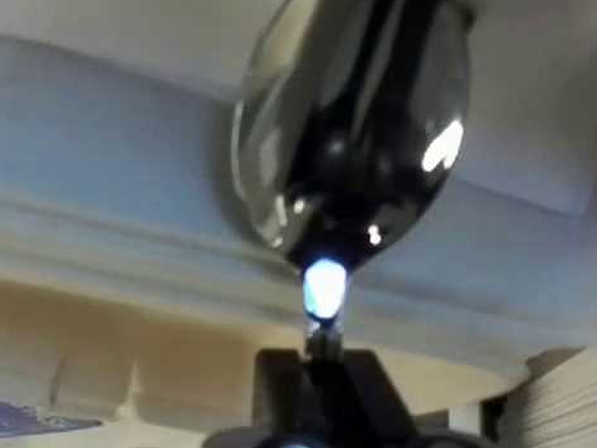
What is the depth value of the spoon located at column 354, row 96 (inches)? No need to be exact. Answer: Approx. 6 inches
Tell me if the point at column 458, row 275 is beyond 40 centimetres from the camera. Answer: Nope
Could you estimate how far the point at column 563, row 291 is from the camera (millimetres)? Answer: Approx. 185 millimetres
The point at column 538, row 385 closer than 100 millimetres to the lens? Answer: Nope
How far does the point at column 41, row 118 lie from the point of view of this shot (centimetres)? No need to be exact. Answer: Approx. 16 centimetres
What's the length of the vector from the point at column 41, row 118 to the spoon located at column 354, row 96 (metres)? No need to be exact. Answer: Approx. 0.05 metres
